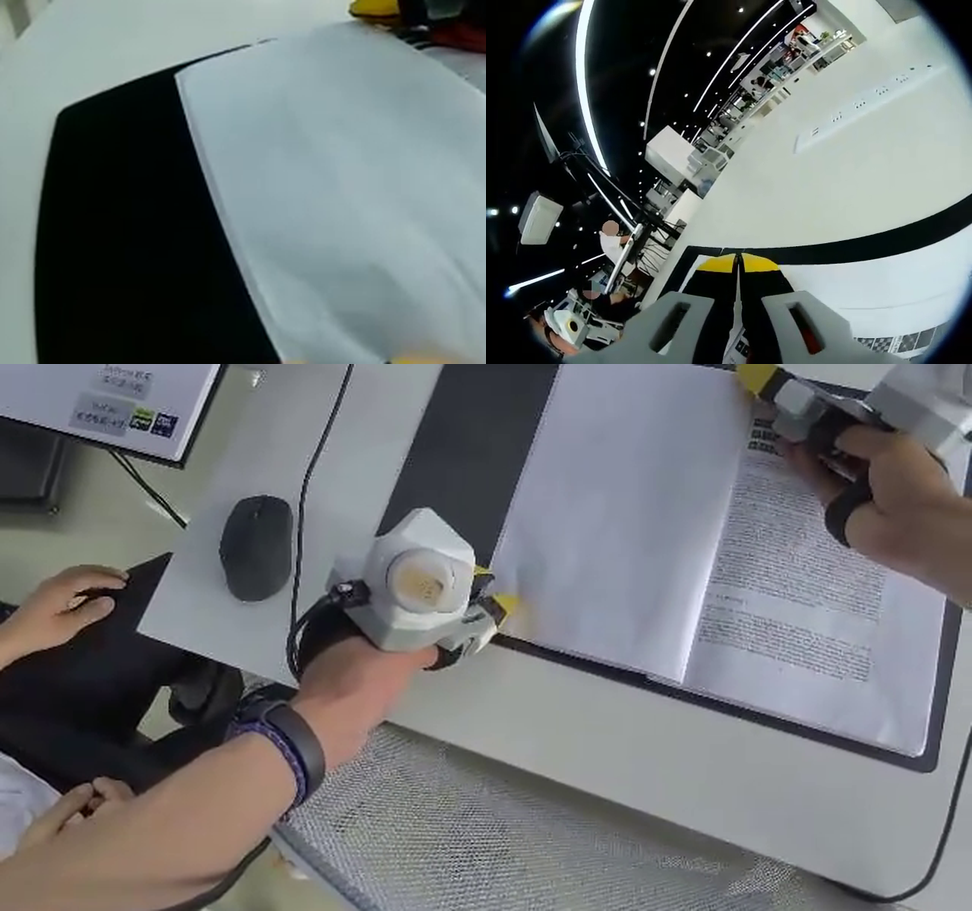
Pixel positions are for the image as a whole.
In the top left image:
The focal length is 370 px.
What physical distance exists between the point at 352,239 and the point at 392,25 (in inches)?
8.92

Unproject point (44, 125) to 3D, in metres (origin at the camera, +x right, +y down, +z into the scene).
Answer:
(-0.179, -0.049, 0.287)

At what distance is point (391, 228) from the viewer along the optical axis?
15.3 centimetres

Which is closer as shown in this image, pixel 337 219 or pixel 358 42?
pixel 337 219

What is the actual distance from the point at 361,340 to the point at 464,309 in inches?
1.72

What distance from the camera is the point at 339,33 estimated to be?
11.66 inches

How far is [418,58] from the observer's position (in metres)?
0.25

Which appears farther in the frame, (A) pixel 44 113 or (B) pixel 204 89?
(A) pixel 44 113

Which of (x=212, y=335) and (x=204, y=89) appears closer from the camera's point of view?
(x=212, y=335)

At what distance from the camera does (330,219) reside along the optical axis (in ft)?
0.54

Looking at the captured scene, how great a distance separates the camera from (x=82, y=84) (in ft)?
1.07

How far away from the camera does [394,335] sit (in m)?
0.12

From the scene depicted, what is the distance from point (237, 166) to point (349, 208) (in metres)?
0.07

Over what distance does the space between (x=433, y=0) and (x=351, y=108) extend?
127 mm

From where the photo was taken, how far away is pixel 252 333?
0.442ft

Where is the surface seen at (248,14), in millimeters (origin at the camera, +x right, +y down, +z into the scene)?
(-2, -185, 380)

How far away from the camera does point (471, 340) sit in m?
0.11

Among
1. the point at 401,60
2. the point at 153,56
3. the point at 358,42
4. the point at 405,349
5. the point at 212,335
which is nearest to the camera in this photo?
the point at 405,349

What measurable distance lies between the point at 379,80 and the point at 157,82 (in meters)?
0.18

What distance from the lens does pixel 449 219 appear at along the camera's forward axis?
149 millimetres

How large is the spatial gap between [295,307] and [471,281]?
7.4 cm

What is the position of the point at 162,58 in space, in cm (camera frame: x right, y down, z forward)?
(-8.2, -11.6, 33.1)

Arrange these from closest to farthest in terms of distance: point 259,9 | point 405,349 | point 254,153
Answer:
1. point 405,349
2. point 254,153
3. point 259,9
